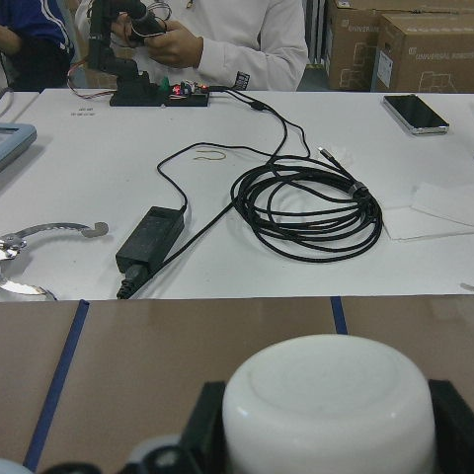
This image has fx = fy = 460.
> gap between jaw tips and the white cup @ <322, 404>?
~4.7 centimeters
